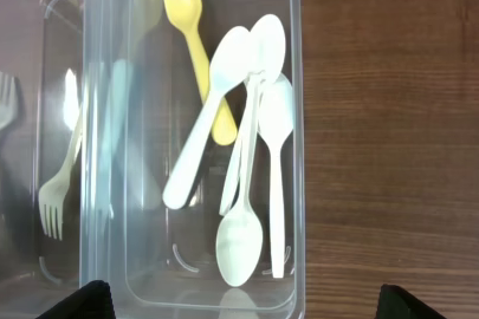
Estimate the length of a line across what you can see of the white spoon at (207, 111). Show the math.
True size ≈ 15.6 cm
Edge pixels: (164, 201), (247, 31)
Size in pixels = √((247 - 164)² + (201 - 31)²) = 189 px
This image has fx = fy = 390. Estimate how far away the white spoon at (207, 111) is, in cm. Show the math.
Distance from the camera = focal length · true size / size in pixels = 390 · 15.6 / 189 = 32.2 cm
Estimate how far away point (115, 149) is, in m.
0.35
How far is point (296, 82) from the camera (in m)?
0.32
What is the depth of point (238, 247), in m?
0.30
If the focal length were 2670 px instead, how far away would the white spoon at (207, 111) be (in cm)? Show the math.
Distance from the camera = focal length · true size / size in pixels = 2670 · 15.6 / 189 = 220.4 cm
